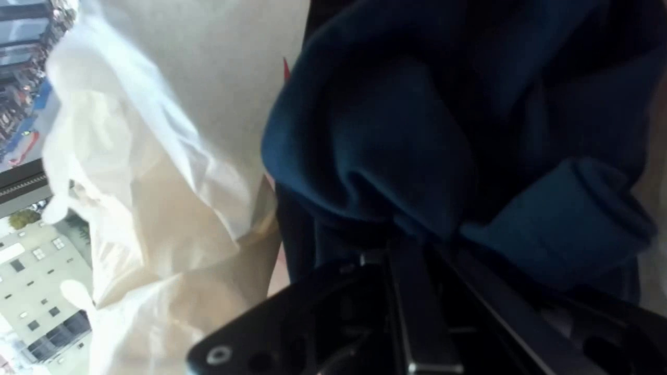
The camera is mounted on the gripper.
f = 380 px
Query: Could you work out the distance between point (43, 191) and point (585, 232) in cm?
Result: 107.7 cm.
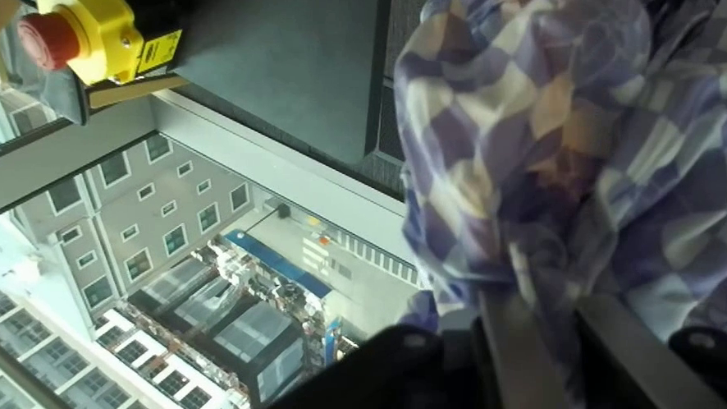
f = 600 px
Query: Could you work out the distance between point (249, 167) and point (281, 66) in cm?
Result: 165.3 cm.
